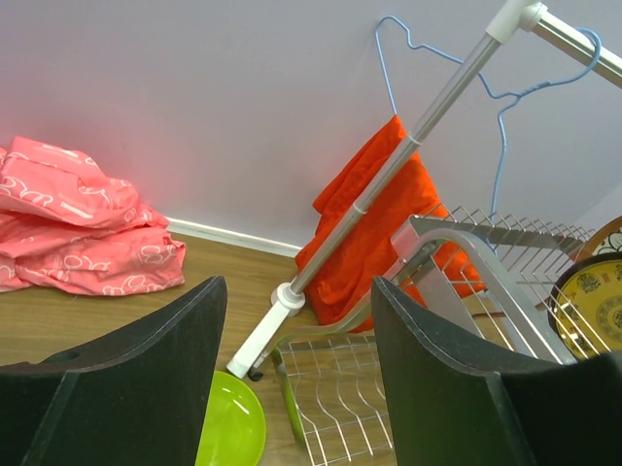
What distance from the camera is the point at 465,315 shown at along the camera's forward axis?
29.4cm

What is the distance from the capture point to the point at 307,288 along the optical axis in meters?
0.69

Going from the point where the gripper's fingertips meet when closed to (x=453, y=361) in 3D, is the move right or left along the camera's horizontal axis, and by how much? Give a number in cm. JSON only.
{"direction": "right", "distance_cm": 3.2}

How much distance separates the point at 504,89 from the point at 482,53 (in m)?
0.28

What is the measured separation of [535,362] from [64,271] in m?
0.60

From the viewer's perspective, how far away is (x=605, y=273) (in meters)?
0.46

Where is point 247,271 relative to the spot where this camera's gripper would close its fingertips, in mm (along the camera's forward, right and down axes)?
(570, -119, 45)

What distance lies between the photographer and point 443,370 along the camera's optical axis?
0.07m

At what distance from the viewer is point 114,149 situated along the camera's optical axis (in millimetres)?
611

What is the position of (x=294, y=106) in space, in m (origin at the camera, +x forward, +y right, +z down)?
(0.605, -0.030, -0.209)

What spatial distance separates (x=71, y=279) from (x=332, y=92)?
0.47m

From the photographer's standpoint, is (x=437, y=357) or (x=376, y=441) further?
(x=376, y=441)

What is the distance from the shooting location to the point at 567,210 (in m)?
0.88

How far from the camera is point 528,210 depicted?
861 millimetres

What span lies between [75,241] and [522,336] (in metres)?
0.55

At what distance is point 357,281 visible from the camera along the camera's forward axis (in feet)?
1.96

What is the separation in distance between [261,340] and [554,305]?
41.4 centimetres

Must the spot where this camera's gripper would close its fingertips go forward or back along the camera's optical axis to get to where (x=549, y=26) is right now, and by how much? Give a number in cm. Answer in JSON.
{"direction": "forward", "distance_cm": 22.1}

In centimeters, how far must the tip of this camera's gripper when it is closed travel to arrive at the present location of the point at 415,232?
21.9

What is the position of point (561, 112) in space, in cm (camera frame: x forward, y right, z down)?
(68.3, 44.9, -22.8)

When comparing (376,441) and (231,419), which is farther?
(376,441)

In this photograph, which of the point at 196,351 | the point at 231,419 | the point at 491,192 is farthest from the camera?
the point at 491,192

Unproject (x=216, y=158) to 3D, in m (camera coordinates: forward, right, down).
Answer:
(0.652, -0.167, -0.136)

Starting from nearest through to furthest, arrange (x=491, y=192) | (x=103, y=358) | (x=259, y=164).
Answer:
(x=103, y=358), (x=259, y=164), (x=491, y=192)

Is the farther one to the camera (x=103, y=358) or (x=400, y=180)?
(x=400, y=180)

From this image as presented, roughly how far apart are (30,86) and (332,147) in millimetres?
455

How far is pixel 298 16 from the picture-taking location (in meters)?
0.52
